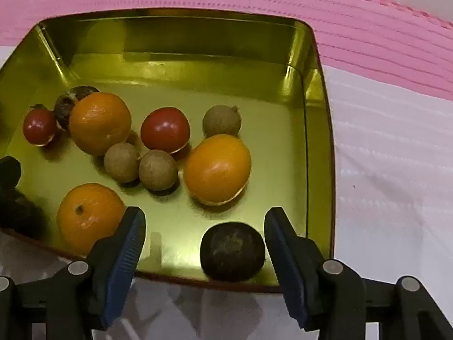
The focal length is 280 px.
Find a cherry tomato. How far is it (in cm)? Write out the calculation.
Location: (164, 129)
Edge pixels: (142, 123), (190, 134)
Span in pixels = √((190 - 142)² + (134 - 123)²) = 49 px
True span ≈ 3.0 cm
Depth = focal length · true span / span in pixels = 280 · 3.0 / 49 = 17.1 cm
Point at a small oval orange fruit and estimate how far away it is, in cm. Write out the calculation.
Location: (217, 168)
Edge pixels: (191, 194), (245, 145)
Span in pixels = √((245 - 191)² + (194 - 145)²) = 73 px
True span ≈ 4.0 cm
Depth = focal length · true span / span in pixels = 280 · 4.0 / 73 = 15.3 cm
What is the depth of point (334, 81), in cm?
21.1
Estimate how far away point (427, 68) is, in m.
0.217
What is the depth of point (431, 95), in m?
0.202
